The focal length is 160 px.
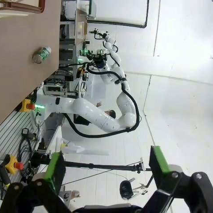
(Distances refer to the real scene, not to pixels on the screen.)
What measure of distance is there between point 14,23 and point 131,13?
4.12 meters

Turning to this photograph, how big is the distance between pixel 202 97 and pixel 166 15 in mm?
2930

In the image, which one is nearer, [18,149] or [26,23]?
[26,23]

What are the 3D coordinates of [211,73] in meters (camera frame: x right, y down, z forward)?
(3.447, -1.076, 4.449)

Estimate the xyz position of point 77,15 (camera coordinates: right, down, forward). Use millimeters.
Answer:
(-440, -1436, 2223)

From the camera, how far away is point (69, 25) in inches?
140.44

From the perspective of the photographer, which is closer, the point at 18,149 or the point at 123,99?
the point at 18,149

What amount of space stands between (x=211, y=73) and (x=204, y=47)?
0.91 meters

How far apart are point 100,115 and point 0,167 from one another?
0.68 metres

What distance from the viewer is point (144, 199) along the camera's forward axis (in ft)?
7.54

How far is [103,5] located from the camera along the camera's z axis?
146.07 inches

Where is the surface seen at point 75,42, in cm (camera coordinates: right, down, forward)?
(-47.6, -101.2, 236.7)

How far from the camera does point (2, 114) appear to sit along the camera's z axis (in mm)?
492

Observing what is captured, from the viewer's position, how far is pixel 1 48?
1.423ft

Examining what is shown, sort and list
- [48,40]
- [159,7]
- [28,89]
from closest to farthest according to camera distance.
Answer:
[28,89] < [48,40] < [159,7]

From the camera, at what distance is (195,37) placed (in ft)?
13.03

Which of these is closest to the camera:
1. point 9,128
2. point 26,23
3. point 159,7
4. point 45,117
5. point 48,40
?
point 26,23

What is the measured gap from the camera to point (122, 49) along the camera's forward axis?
427.7 centimetres

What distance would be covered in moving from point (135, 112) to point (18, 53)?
81.9cm

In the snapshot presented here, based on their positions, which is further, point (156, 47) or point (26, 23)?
point (156, 47)

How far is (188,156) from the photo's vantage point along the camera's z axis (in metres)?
3.42

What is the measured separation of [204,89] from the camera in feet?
15.44

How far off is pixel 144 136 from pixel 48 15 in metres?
3.75
